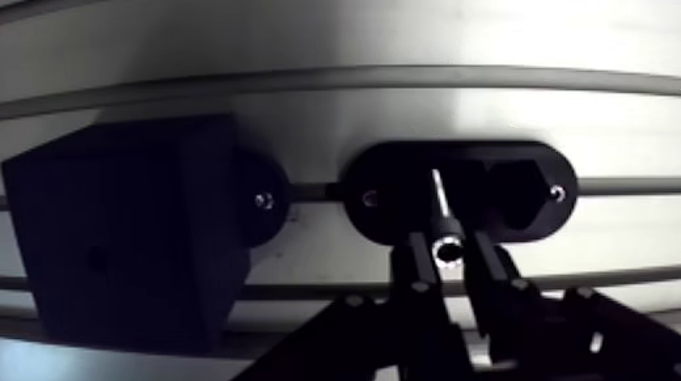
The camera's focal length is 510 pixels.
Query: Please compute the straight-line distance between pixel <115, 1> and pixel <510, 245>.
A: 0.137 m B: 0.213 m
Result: B: 0.213 m
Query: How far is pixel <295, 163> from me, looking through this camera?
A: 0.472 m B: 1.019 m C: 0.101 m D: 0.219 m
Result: D: 0.219 m
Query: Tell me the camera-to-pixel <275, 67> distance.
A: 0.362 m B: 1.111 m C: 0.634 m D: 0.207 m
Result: D: 0.207 m
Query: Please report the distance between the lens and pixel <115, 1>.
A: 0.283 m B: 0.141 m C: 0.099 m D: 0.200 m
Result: D: 0.200 m
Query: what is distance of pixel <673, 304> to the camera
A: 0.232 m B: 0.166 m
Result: A: 0.232 m
